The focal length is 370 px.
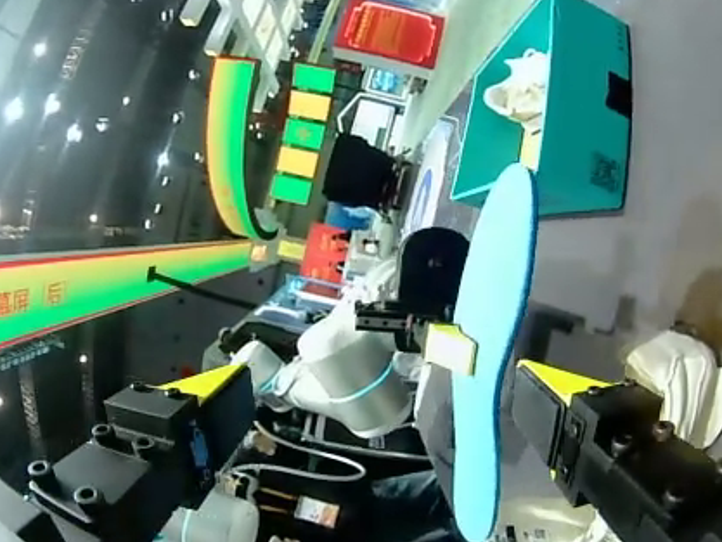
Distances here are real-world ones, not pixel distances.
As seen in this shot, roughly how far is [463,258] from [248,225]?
859.3 cm

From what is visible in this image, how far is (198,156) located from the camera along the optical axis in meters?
7.68

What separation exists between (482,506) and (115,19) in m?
7.10

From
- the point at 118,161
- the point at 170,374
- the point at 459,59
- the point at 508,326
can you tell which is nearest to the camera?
the point at 508,326

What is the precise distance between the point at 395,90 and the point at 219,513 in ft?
26.87

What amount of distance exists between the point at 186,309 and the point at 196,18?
620.1 centimetres

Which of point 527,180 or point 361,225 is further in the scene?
point 361,225

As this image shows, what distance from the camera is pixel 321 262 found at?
809.5 centimetres

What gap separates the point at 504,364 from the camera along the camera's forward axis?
181mm

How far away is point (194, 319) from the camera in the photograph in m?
7.64

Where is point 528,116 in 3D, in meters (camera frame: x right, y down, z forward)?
(0.306, -0.278, 0.578)

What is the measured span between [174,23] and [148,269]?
5.02 meters

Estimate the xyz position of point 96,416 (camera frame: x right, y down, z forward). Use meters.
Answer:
(-5.829, 3.328, 6.060)

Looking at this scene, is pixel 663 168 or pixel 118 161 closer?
pixel 663 168

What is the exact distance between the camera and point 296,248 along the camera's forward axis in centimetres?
860.0

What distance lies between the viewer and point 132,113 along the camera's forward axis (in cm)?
544.9

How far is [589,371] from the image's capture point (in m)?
0.38

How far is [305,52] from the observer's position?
761.3 cm

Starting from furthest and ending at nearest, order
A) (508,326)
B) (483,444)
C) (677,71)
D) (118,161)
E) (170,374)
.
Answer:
(170,374)
(118,161)
(677,71)
(483,444)
(508,326)

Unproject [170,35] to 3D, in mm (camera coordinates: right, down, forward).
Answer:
(-3832, -4448, 5364)

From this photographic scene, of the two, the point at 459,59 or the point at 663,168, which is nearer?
the point at 663,168

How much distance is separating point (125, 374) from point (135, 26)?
7279 mm

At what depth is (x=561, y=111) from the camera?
35.5cm
